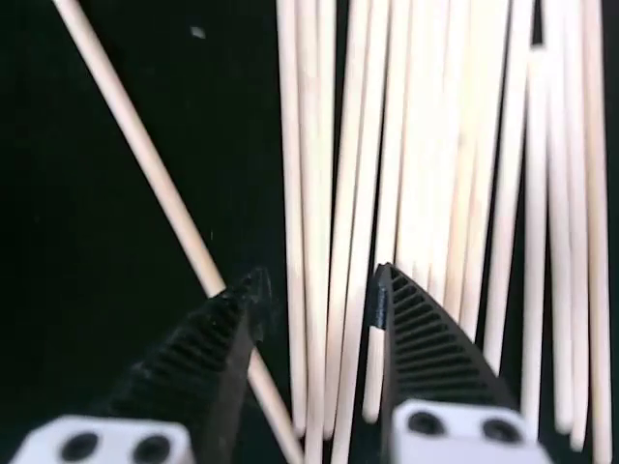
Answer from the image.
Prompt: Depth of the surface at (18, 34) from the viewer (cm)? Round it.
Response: 12 centimetres

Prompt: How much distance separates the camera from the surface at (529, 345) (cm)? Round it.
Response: 15 centimetres

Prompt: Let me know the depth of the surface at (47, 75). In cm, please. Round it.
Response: 13 centimetres

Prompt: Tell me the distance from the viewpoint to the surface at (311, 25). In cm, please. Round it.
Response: 13 centimetres

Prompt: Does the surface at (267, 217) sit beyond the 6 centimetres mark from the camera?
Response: yes

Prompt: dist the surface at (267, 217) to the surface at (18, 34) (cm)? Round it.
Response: 9 centimetres

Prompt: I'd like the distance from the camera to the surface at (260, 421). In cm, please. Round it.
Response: 15 centimetres

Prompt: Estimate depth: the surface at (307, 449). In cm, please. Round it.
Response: 16 centimetres

